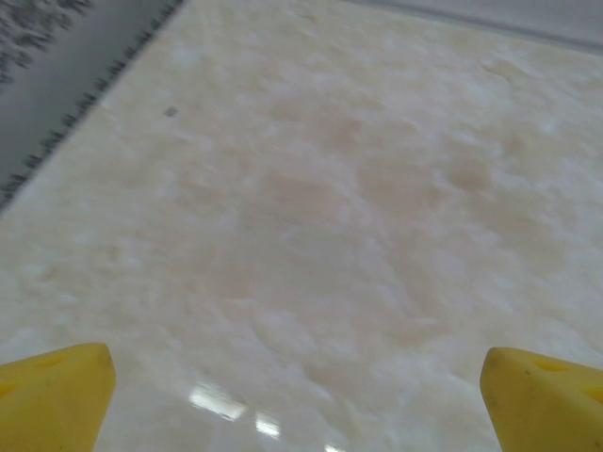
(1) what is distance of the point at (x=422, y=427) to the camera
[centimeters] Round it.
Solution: 23 cm
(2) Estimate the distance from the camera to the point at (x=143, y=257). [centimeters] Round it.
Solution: 28 cm
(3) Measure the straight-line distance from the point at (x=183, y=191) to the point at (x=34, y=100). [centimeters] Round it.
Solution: 18 cm
